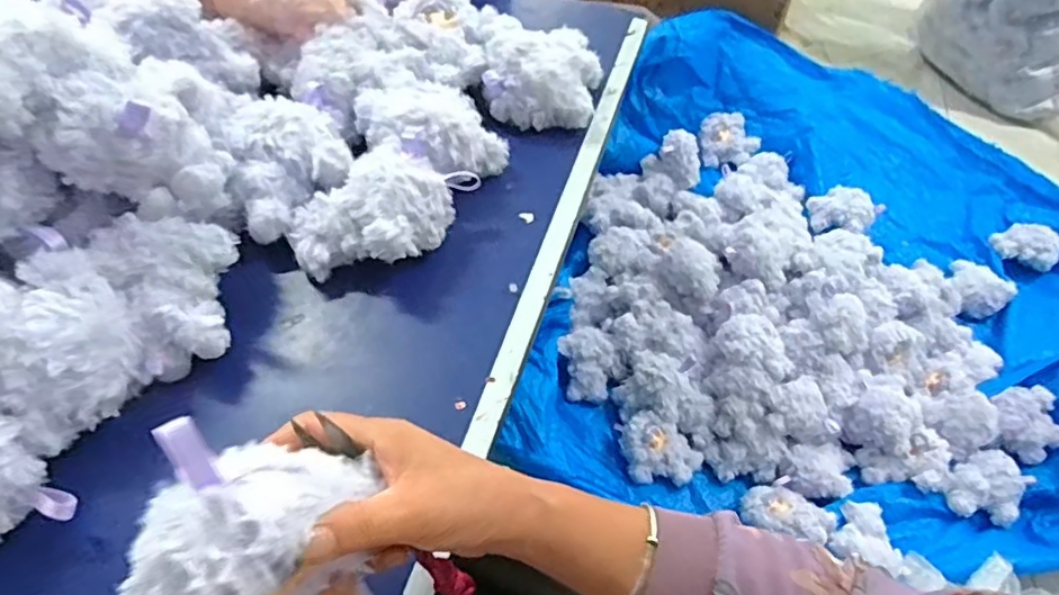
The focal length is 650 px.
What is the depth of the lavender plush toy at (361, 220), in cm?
53.2
